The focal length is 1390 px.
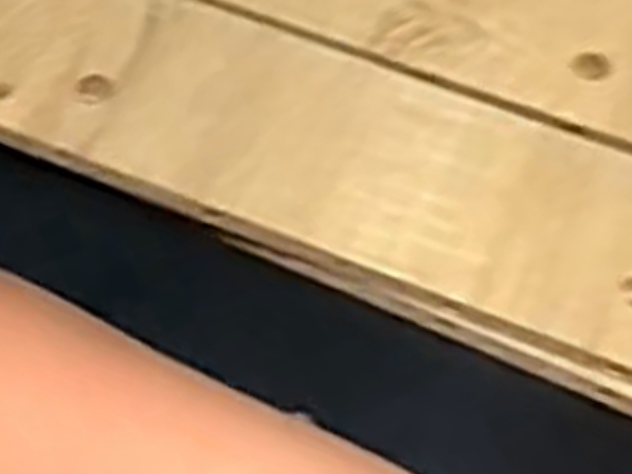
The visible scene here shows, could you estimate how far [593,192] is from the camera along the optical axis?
540 mm

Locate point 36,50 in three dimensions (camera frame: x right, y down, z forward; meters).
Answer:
(-0.112, -0.075, 0.557)

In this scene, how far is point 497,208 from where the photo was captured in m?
0.535

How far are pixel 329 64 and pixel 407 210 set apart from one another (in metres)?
0.074

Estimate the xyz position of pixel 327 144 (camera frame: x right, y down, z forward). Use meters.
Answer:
(0.005, -0.036, 0.543)

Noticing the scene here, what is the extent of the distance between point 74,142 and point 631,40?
0.233 meters

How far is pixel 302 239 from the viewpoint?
0.526 m

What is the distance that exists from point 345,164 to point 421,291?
0.060 meters

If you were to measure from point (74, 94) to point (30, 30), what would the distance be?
36mm

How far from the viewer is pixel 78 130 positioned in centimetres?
53.9

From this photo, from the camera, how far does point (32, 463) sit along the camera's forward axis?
0.328 meters

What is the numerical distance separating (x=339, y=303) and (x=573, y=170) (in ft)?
0.346

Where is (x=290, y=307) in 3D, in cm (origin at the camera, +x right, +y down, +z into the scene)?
(-1.0, 2.7, 54.4)

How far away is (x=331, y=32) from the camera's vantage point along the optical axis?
0.571 m

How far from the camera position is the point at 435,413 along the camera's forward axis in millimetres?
543

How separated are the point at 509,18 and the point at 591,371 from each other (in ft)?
0.525

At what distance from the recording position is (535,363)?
0.516 meters

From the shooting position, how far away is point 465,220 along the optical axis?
1.740 ft
